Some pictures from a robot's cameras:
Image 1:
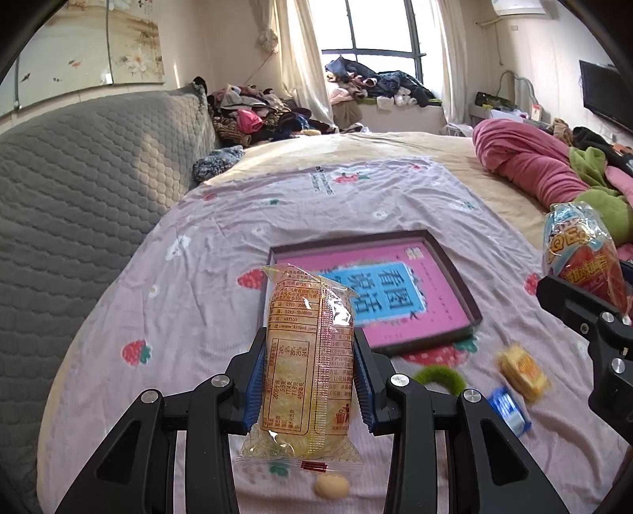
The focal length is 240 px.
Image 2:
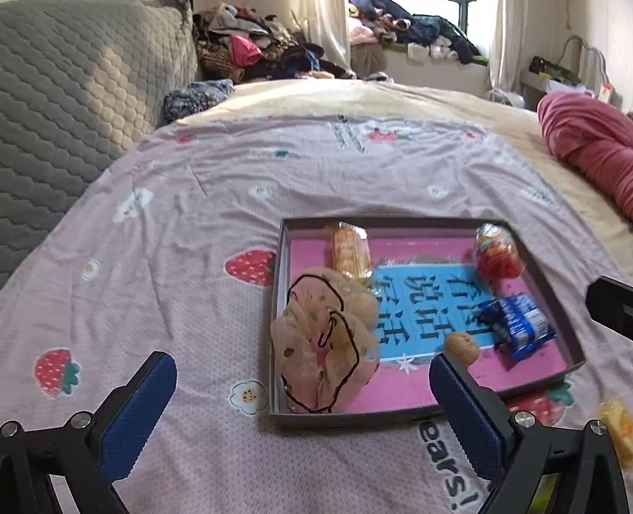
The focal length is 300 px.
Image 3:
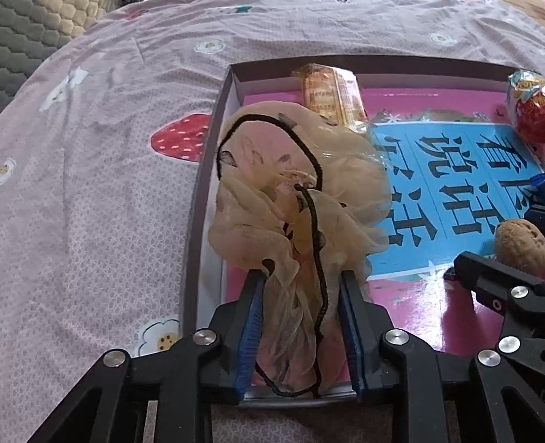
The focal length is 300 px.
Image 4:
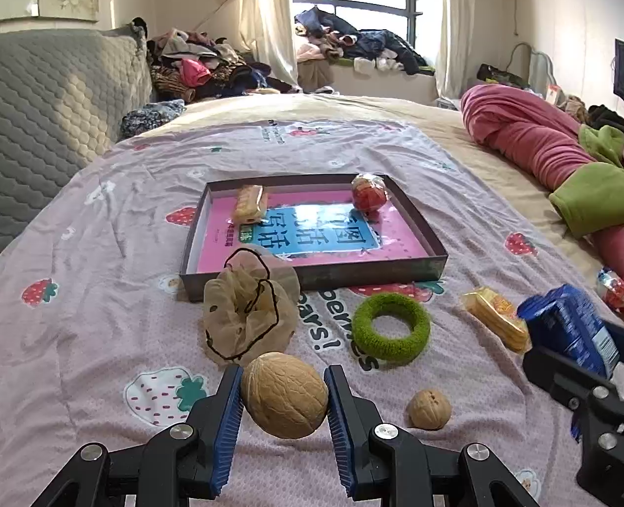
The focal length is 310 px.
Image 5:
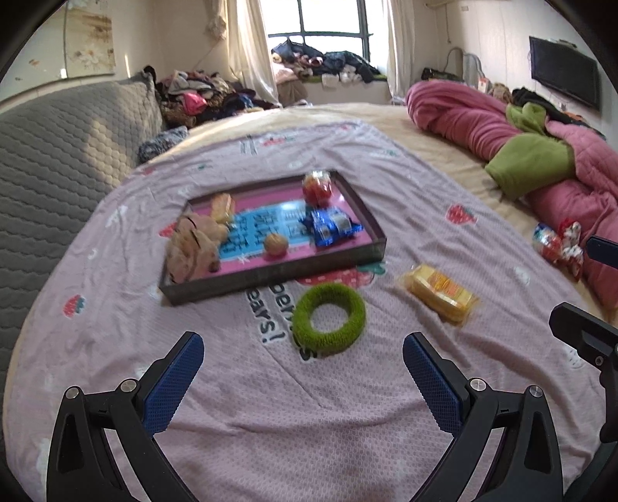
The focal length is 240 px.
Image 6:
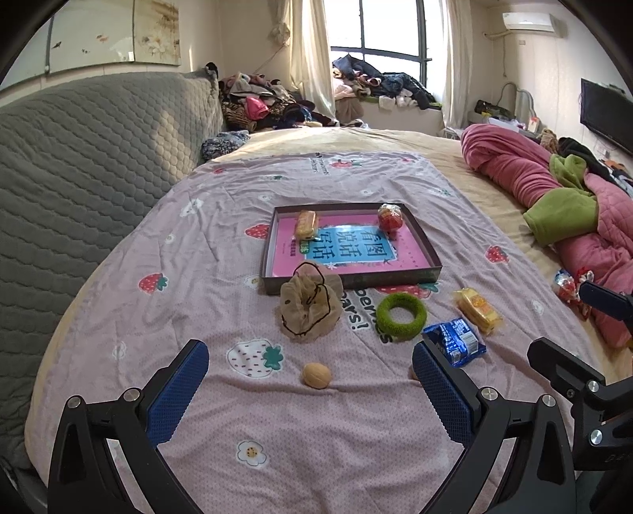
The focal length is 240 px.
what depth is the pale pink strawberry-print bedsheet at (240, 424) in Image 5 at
6.7 inches
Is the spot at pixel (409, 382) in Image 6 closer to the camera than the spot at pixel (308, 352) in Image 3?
nope
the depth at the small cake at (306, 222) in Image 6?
19.3 inches
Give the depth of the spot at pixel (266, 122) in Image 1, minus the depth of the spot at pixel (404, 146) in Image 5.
35.1 inches
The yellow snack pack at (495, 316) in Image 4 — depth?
10.3 inches
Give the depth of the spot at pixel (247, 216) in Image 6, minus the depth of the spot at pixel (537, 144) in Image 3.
15.6 inches
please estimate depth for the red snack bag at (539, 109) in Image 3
5.7 inches
